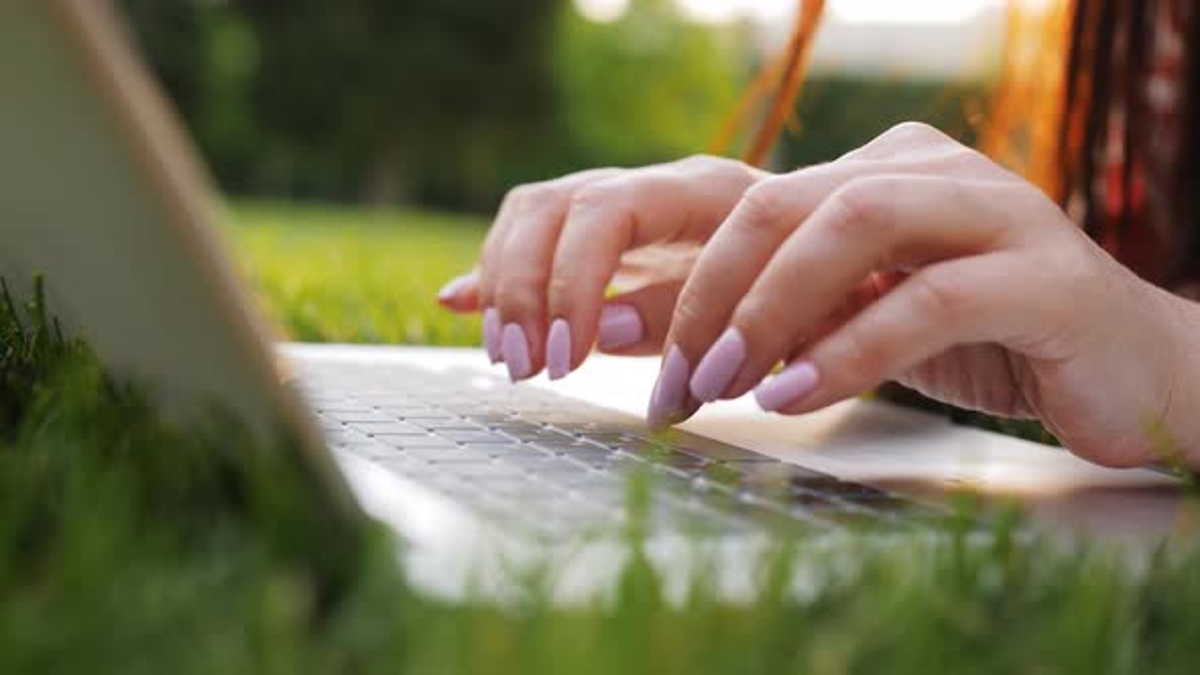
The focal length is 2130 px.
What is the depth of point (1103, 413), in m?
0.46
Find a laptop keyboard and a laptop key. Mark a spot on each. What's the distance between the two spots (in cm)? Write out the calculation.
Laptop keyboard: pixel (572, 460), depth ≈ 44.2 cm
Laptop key: pixel (446, 456), depth ≈ 43.8 cm
Offset in the image plane ≈ 2.6 cm
Depth offset = 44.2 − 43.8 = 0.4 cm
Straight-line distance = √(offset in the image plane² + depth offset²) = √(2.6² + 0.4²) = 2.6 cm
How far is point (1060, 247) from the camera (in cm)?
44.5
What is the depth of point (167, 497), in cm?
37.2
